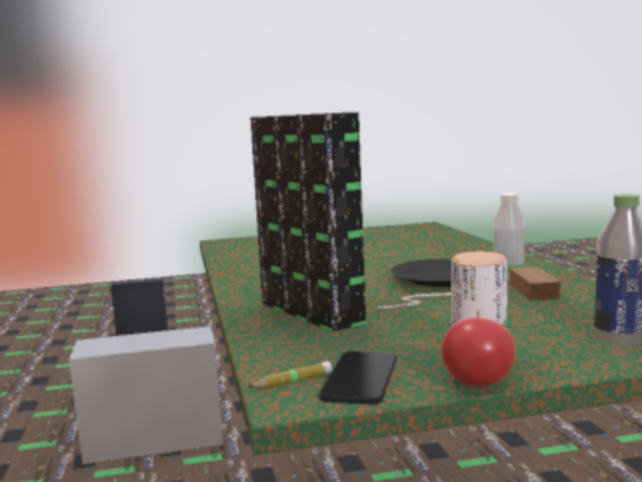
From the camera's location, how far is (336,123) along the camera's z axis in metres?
0.928

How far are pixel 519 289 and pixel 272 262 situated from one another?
406mm

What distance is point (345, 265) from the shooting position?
965 millimetres

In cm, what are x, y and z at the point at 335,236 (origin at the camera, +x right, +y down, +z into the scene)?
(1.9, -0.6, 94.9)

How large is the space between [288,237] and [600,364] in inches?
18.22

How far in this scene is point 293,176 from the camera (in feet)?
3.269

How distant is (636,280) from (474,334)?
257mm

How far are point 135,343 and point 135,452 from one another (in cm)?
38.6

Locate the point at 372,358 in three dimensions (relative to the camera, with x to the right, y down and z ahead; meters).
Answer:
(0.063, 0.141, 0.832)

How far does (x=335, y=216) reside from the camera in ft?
3.101

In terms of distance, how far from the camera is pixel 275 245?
106.8 cm

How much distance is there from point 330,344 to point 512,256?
0.443 m

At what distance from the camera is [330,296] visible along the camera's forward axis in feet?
3.142

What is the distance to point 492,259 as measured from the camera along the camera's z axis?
82.0 centimetres

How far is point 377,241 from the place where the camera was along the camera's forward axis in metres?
1.650

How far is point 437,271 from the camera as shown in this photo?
4.238 feet

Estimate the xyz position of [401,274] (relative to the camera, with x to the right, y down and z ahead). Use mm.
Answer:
(144, 59, 1244)
